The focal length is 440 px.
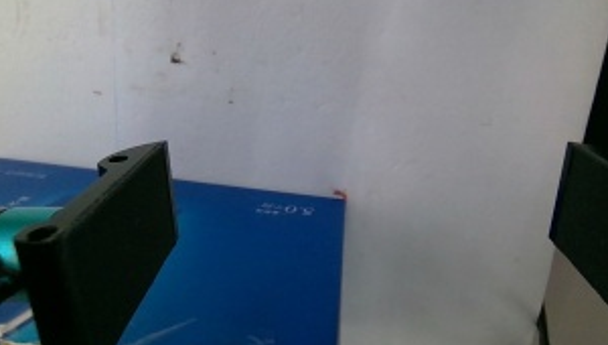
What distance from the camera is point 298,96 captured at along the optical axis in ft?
0.90

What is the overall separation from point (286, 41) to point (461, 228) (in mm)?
164

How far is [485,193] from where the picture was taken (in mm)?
279

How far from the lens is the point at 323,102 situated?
0.27 metres

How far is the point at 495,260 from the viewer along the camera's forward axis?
0.29 meters

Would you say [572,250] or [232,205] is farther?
[232,205]

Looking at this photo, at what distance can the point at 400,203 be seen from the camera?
28.7 centimetres

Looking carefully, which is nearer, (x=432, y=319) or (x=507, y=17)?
(x=507, y=17)

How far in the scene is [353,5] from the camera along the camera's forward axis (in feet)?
0.84

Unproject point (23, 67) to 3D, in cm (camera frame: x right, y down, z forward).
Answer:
(-18.1, -6.8, 28.8)

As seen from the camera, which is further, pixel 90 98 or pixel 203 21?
pixel 90 98

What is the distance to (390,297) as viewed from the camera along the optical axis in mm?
306

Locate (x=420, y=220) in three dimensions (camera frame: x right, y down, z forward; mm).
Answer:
(77, 31, 288)

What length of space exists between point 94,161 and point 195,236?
0.12 metres

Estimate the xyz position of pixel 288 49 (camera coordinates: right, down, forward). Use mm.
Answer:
(-9, -75, 266)

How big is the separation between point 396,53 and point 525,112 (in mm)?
88

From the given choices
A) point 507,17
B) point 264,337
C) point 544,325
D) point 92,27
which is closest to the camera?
point 264,337

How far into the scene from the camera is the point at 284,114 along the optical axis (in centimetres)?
27.8

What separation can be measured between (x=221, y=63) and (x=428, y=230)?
0.17 m

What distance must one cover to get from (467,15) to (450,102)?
0.170 ft

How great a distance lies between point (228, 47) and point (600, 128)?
0.986 ft

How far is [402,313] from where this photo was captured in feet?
1.01

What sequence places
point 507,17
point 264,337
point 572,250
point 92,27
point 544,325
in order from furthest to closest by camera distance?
point 544,325 → point 92,27 → point 507,17 → point 264,337 → point 572,250
